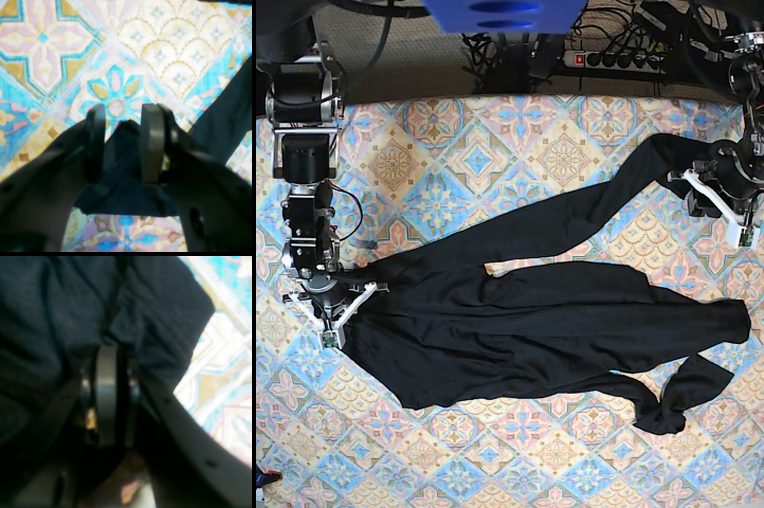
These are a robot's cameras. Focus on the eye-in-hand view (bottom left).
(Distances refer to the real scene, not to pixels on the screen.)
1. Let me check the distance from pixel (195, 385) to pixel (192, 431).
57 mm.
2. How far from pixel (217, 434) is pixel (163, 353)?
51 mm.
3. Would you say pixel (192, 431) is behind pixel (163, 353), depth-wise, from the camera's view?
Nope.
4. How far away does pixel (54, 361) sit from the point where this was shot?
104 mm.
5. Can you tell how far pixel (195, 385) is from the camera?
122 mm.
